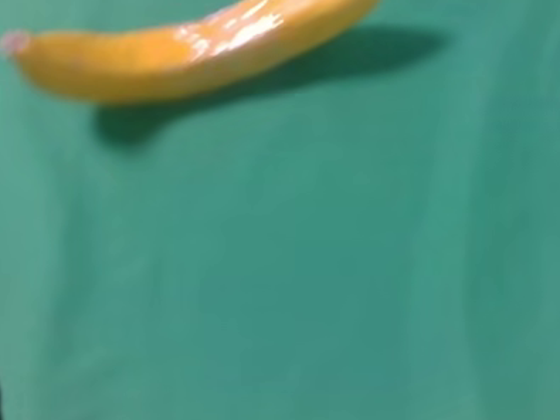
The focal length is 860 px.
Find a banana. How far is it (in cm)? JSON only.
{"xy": [189, 58], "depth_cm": 42.2}
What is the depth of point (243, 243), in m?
0.404
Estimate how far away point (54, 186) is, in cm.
42.6
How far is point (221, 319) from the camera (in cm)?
38.8
